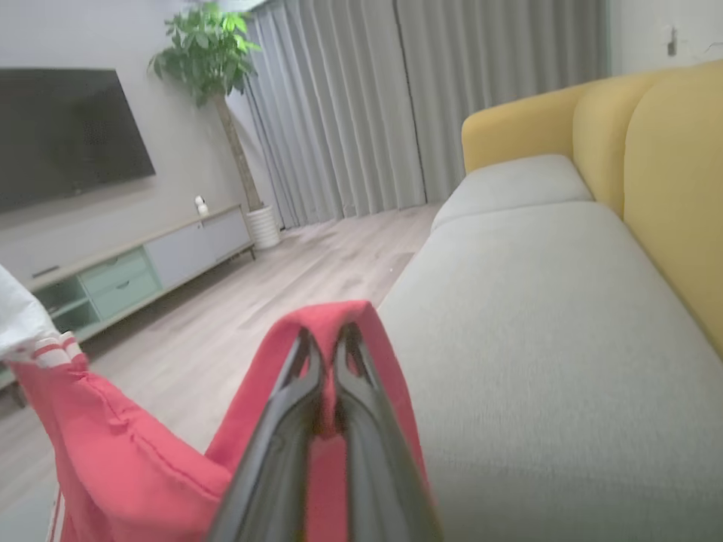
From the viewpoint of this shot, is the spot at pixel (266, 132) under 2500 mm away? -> Nope
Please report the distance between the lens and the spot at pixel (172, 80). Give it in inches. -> 115.8 in
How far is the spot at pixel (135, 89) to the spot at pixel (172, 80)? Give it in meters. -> 0.402 m
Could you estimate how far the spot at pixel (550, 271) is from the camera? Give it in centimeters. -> 79.2 cm
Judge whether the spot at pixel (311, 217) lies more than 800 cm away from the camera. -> Nope
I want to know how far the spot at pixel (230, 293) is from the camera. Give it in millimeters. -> 2434 mm
